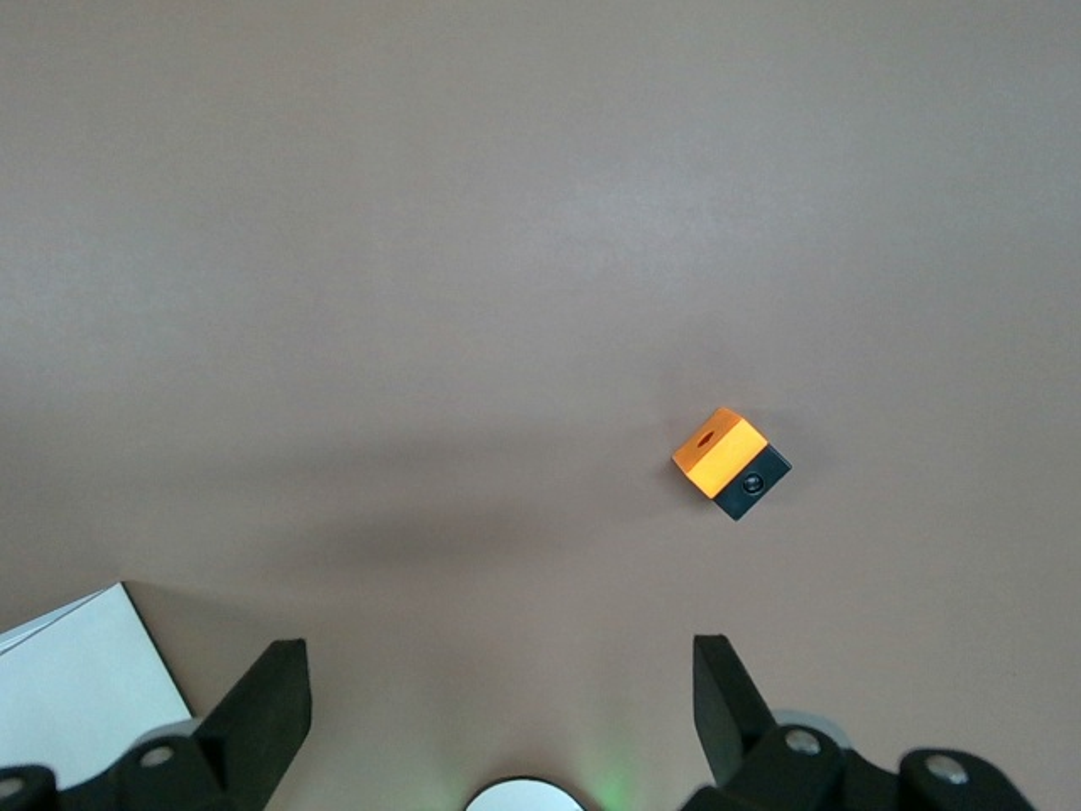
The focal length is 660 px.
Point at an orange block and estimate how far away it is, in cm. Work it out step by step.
Position in the image: (727, 443)
Endpoints: (690, 479), (748, 422)
Size in pixels = √((748 − 690)² + (479 − 422)²) = 81 px
Actual size ≈ 7.1 cm
Depth = focal length × actual size / size in pixels = 660 × 7.1 / 81 = 57.9 cm
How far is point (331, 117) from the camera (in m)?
0.609
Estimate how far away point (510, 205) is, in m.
0.619
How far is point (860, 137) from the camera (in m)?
0.605
